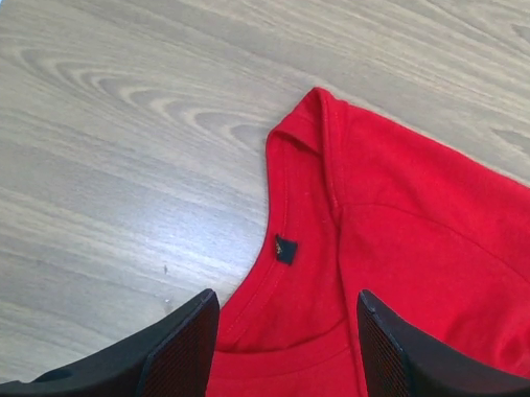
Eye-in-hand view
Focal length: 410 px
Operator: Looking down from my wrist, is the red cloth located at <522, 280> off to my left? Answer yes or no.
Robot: no
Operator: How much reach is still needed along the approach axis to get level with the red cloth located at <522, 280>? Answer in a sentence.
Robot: Projected onto the approach axis, the distance from the fingertips to the red cloth located at <522, 280> comes to 9.6 cm.
